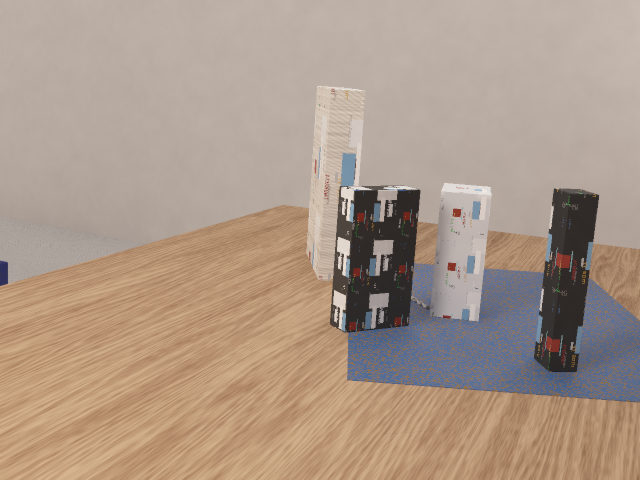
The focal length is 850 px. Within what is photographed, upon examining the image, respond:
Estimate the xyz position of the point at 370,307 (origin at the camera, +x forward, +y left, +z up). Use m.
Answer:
(1.064, -0.063, -0.084)

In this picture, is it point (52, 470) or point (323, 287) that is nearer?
point (52, 470)

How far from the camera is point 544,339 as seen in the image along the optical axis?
97.2cm

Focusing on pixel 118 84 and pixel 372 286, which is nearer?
pixel 372 286

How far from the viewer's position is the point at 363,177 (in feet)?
15.683

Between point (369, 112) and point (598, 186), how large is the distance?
1287mm

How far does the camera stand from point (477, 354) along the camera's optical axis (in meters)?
1.003

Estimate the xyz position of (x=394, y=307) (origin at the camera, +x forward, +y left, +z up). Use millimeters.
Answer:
(1083, -94, -86)

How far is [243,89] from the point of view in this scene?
5.070 m

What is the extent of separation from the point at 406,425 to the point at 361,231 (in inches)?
12.20

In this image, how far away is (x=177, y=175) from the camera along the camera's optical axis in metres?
5.385

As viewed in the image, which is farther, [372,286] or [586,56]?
[586,56]

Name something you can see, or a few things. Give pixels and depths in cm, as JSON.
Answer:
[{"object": "box", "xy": [332, 169], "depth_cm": 128.1}]

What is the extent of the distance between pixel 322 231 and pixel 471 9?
3371 millimetres

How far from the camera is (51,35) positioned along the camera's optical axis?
5719mm

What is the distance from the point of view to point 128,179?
5576 mm

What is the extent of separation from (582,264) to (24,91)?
5586 millimetres

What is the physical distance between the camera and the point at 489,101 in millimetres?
4386
